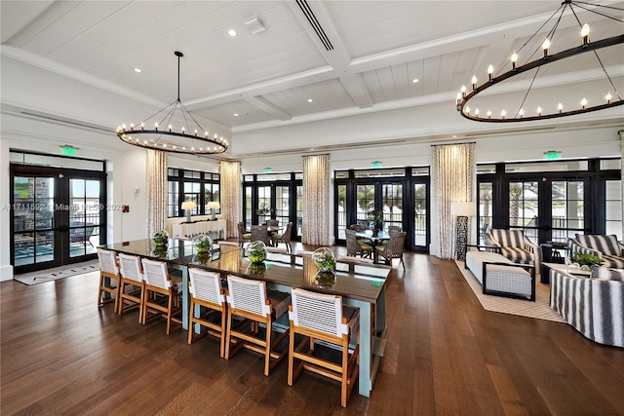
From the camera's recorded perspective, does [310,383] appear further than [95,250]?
No

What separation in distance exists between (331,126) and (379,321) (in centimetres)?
595

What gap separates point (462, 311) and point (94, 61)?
24.0ft

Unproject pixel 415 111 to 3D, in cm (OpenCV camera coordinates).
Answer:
(267, -248, 644)

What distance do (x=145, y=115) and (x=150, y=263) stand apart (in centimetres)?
482

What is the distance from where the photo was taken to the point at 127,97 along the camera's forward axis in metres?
5.67

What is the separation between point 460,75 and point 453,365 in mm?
4940

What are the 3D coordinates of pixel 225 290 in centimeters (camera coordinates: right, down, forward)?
(-91, 88, 265)

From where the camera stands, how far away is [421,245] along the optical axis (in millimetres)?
7719

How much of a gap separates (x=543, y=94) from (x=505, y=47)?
100 inches

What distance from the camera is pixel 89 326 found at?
317 centimetres

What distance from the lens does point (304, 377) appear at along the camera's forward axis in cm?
236

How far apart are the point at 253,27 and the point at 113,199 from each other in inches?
227

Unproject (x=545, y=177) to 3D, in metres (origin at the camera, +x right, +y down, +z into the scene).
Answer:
(5.96, -0.77, 6.38)

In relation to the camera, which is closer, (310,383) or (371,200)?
(310,383)

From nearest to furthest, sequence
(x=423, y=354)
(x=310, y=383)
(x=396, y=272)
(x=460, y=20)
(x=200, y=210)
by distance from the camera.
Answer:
(x=310, y=383)
(x=423, y=354)
(x=460, y=20)
(x=396, y=272)
(x=200, y=210)

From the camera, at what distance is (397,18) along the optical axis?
324 centimetres

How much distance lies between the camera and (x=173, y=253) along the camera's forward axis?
353 cm

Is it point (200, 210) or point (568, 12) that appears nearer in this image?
point (568, 12)

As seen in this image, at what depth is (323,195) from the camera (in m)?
8.55

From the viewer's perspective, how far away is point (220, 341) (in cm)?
288

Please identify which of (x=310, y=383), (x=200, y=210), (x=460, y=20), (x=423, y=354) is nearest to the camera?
(x=310, y=383)

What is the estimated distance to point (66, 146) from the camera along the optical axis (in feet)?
18.3
